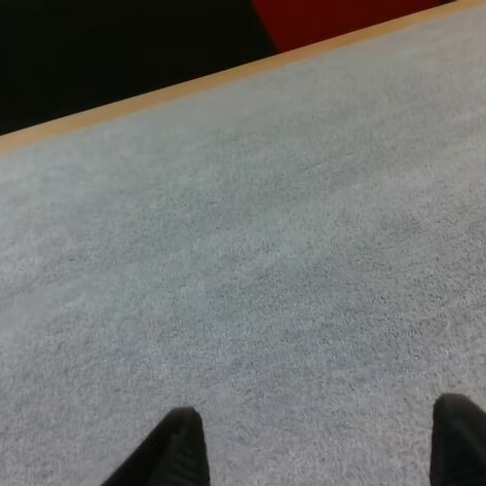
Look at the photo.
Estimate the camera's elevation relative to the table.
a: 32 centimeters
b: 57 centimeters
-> a
